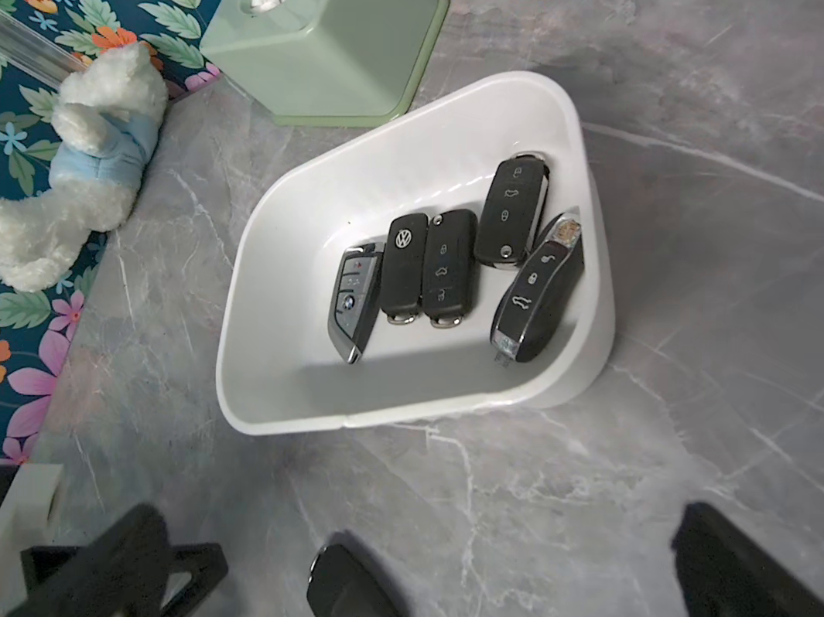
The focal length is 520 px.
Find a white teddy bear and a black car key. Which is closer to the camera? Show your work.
White teddy bear: at (29, 233), depth ≈ 55.2 cm
Black car key: at (519, 185), depth ≈ 29.9 cm
Compare the depths: 29.9 < 55.2
Closer to the camera: black car key
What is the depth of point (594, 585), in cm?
22.3
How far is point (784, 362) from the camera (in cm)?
21.3
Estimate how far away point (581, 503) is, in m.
0.237
